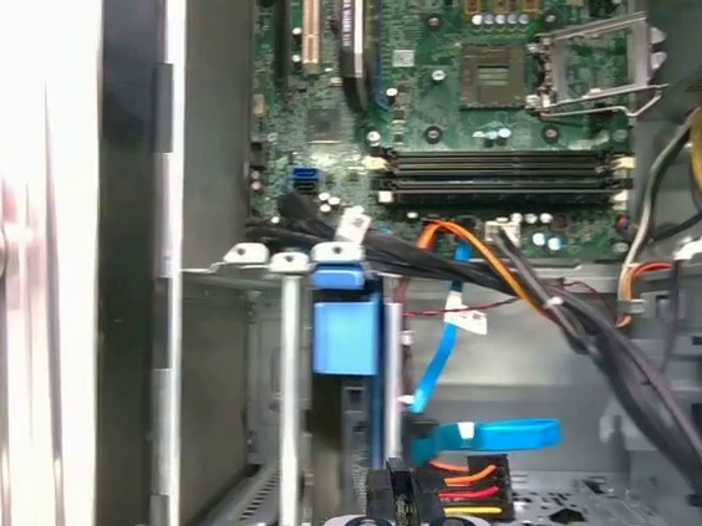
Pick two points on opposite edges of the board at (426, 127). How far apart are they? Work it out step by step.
Real span: about 24.3 cm
Opposite edges: (254, 125), (628, 131)
Apparent span = sqrt((628 - 254)^2 + (131 - 125)^2) = 374 px
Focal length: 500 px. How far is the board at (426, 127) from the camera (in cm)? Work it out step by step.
Distance from the camera = focal length * real span / apparent span = 500 * 24.3 / 374 = 32.5 cm
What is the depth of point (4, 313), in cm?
35.8
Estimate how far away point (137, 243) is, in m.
0.17
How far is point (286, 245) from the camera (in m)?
0.28
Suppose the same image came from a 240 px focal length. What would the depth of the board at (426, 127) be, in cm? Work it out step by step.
Distance from the camera = focal length * real span / apparent span = 240 * 24.3 / 374 = 15.6 cm
